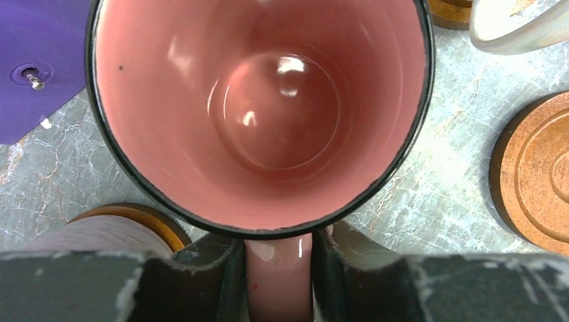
Question: Judge whether the lilac cup near (94,236) lies more than 8 cm away from the camera. (yes/no)
Answer: yes

Question: Tell me by how much the point at (41,27) is farther from the camera than the point at (122,80). Answer in a sentence.
Answer: The point at (41,27) sits deeper in the scene than the point at (122,80), by 6.6 cm.

Question: Report the depth value at the point at (294,162). Answer in a sentence.
Answer: The range from the camera to the point at (294,162) is 14.1 cm.

Question: For the point at (306,17) and the point at (273,176), which is farther from the camera? Answer in a sentence.
Answer: Of the point at (306,17) and the point at (273,176), the more remote from the camera is the point at (273,176).

Question: Is it more than 9 cm from the camera to the point at (311,114)? (yes/no)
Answer: yes

Question: Find the distance between the point at (315,136) and the camera. Answer in a sentence.
Answer: Measured from the camera, the point at (315,136) is 13.9 cm away.

